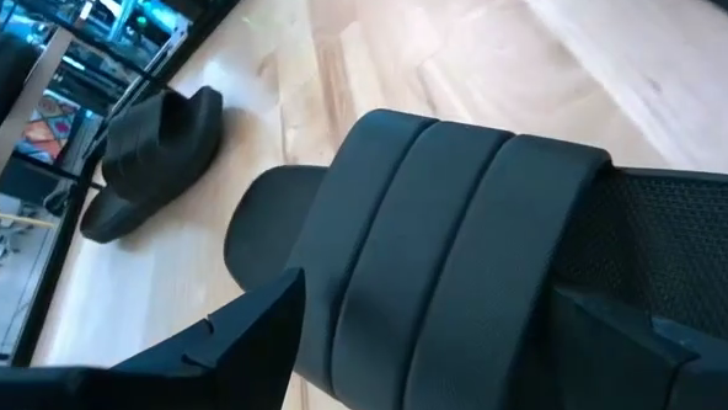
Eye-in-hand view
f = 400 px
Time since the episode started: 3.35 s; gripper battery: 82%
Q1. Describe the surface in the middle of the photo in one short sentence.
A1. It is a light-coloured wooden surface.

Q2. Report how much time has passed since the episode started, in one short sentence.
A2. 3.35 s have passed since the episode started.

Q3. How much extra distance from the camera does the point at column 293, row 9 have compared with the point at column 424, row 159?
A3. 11 inches

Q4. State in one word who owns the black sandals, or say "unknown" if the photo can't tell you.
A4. Unknown

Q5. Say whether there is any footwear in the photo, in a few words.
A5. Yes, there is.

